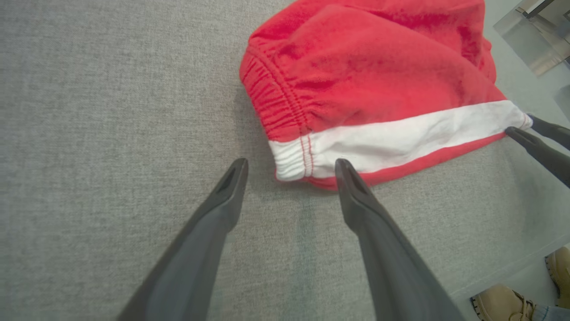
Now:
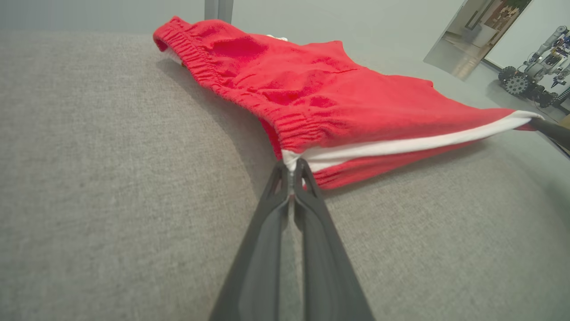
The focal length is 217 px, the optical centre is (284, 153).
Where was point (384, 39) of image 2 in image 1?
out of view
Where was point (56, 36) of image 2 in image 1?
out of view
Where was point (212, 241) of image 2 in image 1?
[236, 28]
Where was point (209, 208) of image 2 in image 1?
[238, 14]
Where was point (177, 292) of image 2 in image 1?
[211, 39]
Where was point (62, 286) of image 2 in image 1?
[152, 14]
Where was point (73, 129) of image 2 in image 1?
out of view
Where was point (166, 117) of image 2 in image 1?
out of view
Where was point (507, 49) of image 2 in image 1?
out of view
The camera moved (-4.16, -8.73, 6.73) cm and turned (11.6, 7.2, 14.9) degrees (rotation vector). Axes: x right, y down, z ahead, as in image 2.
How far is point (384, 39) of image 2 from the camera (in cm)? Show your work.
In image 1: out of view, so can't triangulate
Depth ≈ 84.1 cm
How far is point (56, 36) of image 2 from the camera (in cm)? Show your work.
In image 1: out of view, so can't triangulate
Depth ≈ 18.8 cm
